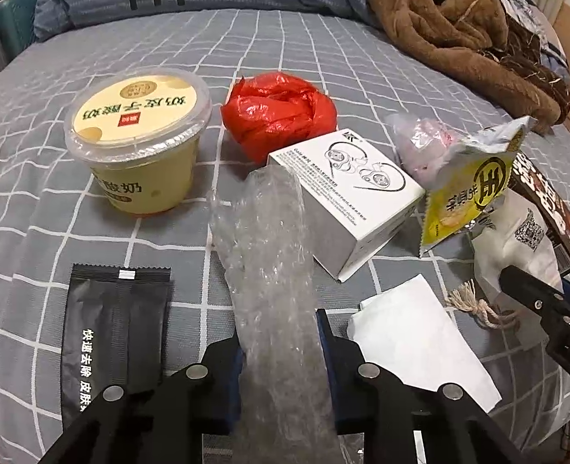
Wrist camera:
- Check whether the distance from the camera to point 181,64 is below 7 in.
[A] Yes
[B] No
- [B] No
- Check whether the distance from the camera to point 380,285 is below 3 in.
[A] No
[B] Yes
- [A] No
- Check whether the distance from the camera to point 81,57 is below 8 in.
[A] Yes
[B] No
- [B] No
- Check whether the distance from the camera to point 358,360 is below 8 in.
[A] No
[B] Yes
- [B] Yes
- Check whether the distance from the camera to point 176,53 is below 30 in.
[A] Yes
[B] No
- [A] Yes
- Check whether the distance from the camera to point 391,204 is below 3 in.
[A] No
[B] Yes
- [A] No
